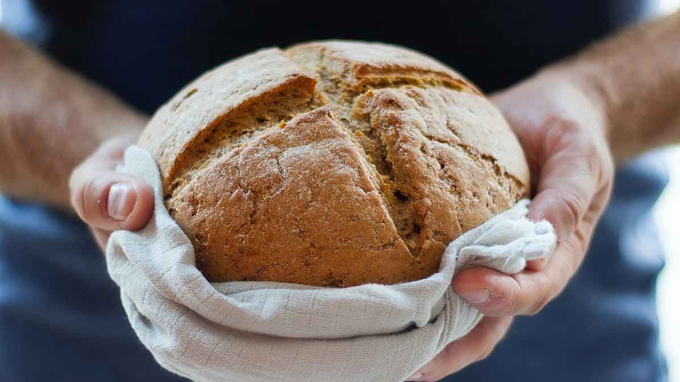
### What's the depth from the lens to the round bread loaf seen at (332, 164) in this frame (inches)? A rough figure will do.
The depth is 19 inches.

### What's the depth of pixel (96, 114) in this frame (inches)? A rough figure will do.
The depth is 28 inches.

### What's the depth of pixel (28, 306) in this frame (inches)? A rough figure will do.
The depth is 29 inches.

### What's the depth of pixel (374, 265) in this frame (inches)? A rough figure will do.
The depth is 19 inches.

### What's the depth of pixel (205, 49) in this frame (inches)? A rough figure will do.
The depth is 28 inches.

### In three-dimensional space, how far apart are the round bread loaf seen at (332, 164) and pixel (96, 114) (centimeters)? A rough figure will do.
Straight line: 28 centimeters.

